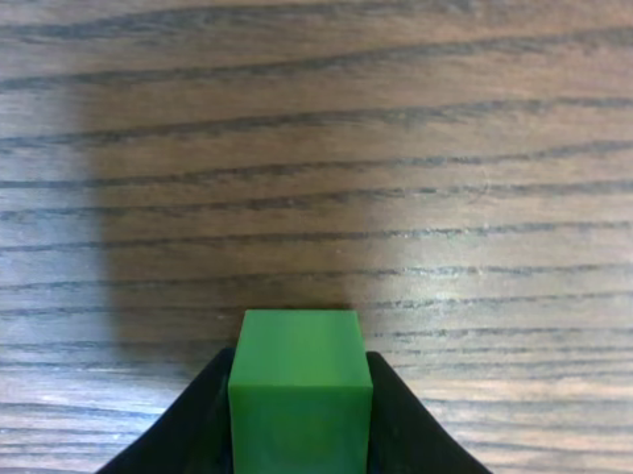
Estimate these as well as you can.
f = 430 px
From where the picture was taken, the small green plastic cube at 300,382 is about 79 mm away.
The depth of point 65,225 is 95 mm.
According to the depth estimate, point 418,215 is 100 mm from the camera.
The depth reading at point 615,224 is 104 mm.
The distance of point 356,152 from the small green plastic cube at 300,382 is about 49 mm.
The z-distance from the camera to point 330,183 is 95 mm.
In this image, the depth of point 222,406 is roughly 79 mm.
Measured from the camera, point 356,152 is 94 mm away.
